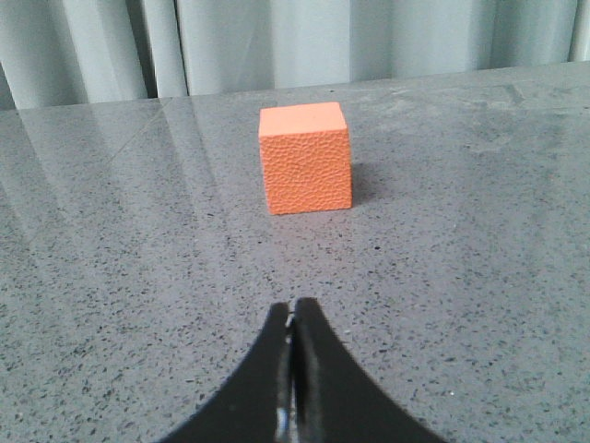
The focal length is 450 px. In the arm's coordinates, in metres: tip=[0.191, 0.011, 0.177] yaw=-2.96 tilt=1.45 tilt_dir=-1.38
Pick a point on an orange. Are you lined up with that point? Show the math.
Orange: at (304, 157)
Spot straight below the gripper: below the picture
Error right in the picture ≈ 0.003 m
Error up in the picture ≈ 0.193 m
Picture right, in the arm's axes = (cos(yaw), sin(yaw)) = (cos(-2.96), sin(-2.96)) = (-0.984, -0.181)
Picture up, in the arm's axes = (-sin(yaw), cos(yaw)) = (0.181, -0.984)
Move = error right × picture right + error up × picture up = 0.003 × (-0.984, -0.181) + 0.193 × (0.181, -0.984) = (0.032, -0.190) m
Target = tip + move = (0.191, 0.011) + (0.032, -0.190) = (0.223, -0.179) m
Distance to move = √(0.032² + (-0.190)²) = 0.193 m
Lined up (within 0.02 m)? 0.193 ≥ 0.02, so no
